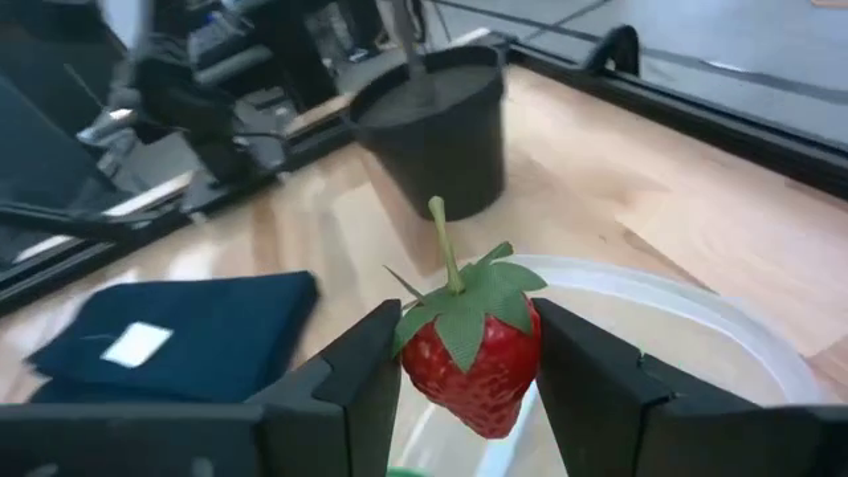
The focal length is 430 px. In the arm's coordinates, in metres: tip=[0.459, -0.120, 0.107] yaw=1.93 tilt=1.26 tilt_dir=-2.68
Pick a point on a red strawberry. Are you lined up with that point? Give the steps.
Red strawberry: at (471, 357)
Spot straight below the gripper: (466, 313)
Error right in the image ≈ 0.002 m
Error up in the image ≈ -0.021 m
Image right, in the arm's axes = (cos(yaw), sin(yaw)) = (cos(1.93), sin(1.93)) = (-0.352, 0.936)
Image up, in the arm's axes = (-sin(yaw), cos(yaw)) = (-0.936, -0.352)
Move = error right × image right + error up × image up = 0.002 × (-0.352, 0.936) + (-0.021) × (-0.936, -0.352) = (0.019, 0.009) m
New position = tip + move = (0.459, -0.120) + (0.019, 0.009) = (0.478, -0.111) m
Distance to move = √(0.019² + 0.009²) = 0.021 m
Lined up (within 0.02 m)? 0.021 ≥ 0.02, so no
